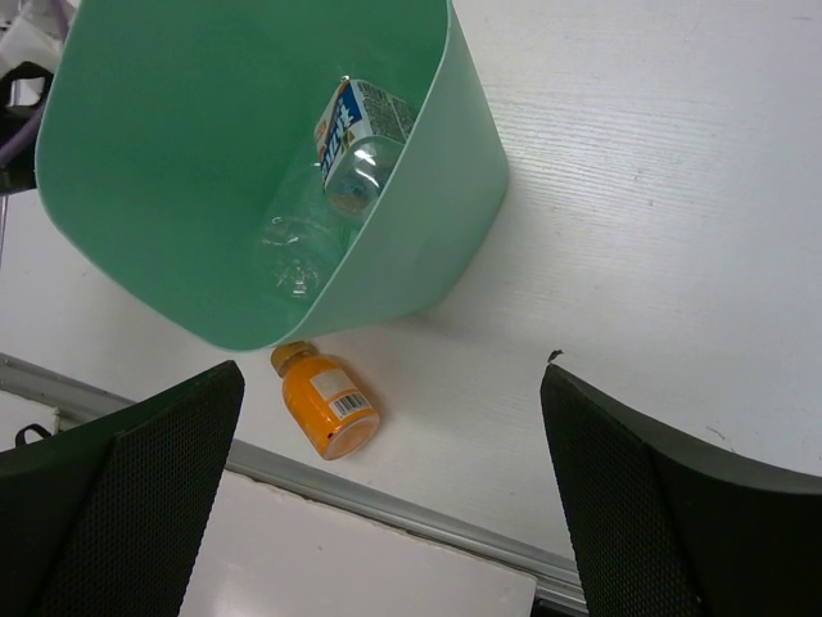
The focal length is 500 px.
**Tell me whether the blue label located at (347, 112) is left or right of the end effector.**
left

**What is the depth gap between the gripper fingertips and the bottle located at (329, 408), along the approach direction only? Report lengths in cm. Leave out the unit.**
13.1

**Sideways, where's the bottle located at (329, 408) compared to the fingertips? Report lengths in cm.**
left 6.5

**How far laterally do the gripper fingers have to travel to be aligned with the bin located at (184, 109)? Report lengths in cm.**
left 15.0

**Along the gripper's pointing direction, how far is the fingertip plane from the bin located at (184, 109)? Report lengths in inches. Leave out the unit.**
9.5

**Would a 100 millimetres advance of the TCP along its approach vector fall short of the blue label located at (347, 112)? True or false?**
true

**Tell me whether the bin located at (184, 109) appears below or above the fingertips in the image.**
above

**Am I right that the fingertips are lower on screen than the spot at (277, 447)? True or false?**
false

